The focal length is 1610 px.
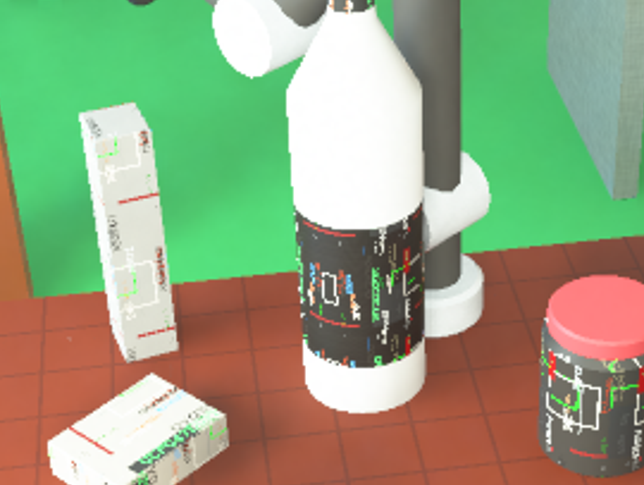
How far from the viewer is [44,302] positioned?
4.185 feet

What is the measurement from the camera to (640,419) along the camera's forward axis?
1044 mm

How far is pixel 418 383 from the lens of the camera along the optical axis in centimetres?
115.6

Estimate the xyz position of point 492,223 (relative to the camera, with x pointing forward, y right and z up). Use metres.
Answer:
(2.784, 0.295, 0.033)

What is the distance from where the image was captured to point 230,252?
2.747 metres

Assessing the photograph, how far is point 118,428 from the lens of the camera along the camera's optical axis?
43.13 inches

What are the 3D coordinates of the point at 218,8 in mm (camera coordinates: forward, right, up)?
(1133, -72, 163)

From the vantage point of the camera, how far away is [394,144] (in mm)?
1031

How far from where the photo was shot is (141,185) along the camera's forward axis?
113.0cm

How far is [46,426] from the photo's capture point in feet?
3.763
